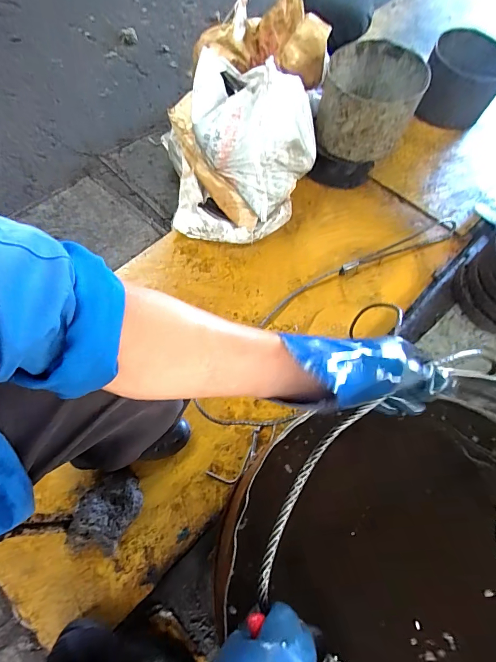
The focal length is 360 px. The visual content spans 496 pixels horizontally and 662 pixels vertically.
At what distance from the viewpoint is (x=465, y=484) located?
0.526 meters

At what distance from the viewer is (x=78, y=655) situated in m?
0.509

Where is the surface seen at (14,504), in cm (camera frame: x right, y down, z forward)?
(-24.5, 18.1, 33.5)

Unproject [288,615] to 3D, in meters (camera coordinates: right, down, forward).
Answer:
(0.037, 0.266, 0.317)

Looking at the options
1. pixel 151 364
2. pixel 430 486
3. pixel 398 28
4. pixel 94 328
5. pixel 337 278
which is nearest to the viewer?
pixel 94 328

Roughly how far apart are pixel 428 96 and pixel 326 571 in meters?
1.503

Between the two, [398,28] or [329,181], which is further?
[398,28]

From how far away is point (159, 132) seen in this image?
4.284ft

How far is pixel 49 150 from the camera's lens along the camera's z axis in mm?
1230

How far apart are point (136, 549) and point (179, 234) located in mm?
876

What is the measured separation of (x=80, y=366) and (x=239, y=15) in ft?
4.117

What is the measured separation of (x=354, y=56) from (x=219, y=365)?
1.221 meters

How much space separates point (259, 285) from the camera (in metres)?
1.092

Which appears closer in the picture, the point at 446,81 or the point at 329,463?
the point at 329,463

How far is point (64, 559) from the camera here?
0.683 m

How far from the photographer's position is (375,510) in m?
0.484

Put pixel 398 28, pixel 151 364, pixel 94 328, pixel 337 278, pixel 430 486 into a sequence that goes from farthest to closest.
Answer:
pixel 398 28 > pixel 337 278 > pixel 430 486 > pixel 151 364 > pixel 94 328

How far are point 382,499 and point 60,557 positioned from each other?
66.2 cm

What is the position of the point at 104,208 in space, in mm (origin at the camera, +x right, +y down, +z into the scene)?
(-479, -397, 1170)

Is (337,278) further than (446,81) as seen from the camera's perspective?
No

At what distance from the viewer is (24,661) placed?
602mm

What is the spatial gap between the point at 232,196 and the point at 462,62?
957mm

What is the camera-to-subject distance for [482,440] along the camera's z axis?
571 mm
